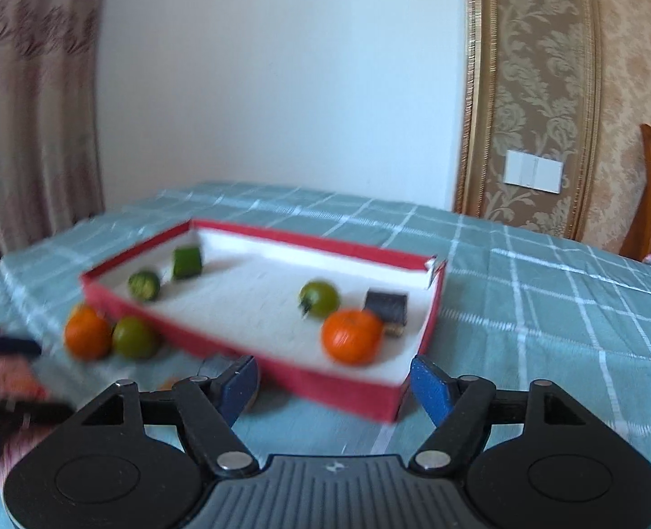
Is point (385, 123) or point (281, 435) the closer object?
point (281, 435)

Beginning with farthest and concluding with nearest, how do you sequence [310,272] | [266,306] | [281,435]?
[310,272]
[266,306]
[281,435]

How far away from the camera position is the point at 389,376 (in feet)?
0.719

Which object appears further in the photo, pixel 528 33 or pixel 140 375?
pixel 528 33

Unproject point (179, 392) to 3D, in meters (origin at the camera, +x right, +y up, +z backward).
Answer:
(-0.040, -0.034, -0.080)

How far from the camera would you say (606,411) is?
0.555ft

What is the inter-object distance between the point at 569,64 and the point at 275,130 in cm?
84.8

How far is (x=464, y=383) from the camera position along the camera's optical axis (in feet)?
0.294

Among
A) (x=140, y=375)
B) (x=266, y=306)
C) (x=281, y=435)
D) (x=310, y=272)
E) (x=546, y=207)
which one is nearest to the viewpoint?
(x=281, y=435)

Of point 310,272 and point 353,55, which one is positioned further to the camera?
point 353,55

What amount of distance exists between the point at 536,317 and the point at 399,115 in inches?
27.71

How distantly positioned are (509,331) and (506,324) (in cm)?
1.2

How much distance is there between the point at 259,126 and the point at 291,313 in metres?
0.772

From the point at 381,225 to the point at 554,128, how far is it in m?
0.605

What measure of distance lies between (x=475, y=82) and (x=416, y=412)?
30.66 inches

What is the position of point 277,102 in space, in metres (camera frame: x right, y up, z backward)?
(-0.137, 0.457, -0.867)

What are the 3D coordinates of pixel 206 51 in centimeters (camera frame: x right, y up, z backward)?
(-36.0, 64.5, -82.5)

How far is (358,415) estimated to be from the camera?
18.9 centimetres

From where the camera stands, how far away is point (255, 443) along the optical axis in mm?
167

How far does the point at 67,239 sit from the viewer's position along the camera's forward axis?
459mm

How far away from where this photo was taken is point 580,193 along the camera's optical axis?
0.723m

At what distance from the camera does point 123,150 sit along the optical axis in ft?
3.233

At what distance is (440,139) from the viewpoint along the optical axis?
0.831 metres
